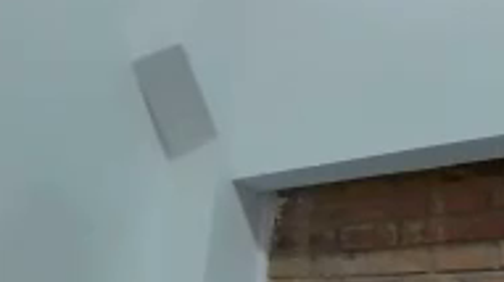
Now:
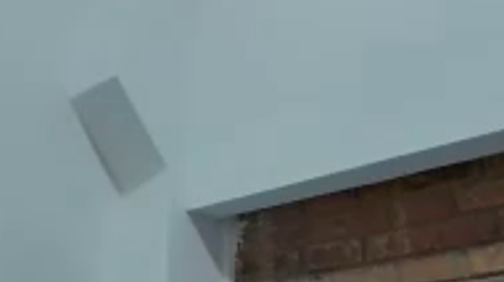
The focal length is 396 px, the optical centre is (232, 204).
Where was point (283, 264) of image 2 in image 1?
[318, 242]
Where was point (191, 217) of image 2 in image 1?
[236, 187]
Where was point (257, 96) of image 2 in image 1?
[310, 77]
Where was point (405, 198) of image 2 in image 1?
[442, 189]
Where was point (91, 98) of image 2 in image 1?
[151, 63]
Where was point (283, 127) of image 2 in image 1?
[334, 109]
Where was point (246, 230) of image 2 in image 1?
[285, 206]
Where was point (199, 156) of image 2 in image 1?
[248, 130]
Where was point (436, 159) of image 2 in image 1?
[478, 151]
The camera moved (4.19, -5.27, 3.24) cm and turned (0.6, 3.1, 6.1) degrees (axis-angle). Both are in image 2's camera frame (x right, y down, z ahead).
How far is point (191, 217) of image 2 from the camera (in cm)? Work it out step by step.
Match in image 1: (236, 187)
Lens distortion: small
With the camera's turn undone = (236, 187) rotated by (-0.6, -3.1, -6.1) degrees = (213, 192)
Disparity in y = 192 - 217 = -25 px
Pixels from centre = 192 - 204 = -12 px
Depth = (focal length * move down - pixels from centre * move ahead) / disparity = (396 * (-5.27) - (-12) * 3.24) / (-25) = (-2086.92 - (-38.88)) / (-25) = -2048.04 / (-25) = 81.9 cm
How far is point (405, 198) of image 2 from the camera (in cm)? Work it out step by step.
Match in image 1: (442, 189)
Lens distortion: too large to triangulate
Depth ~ 72.0 cm
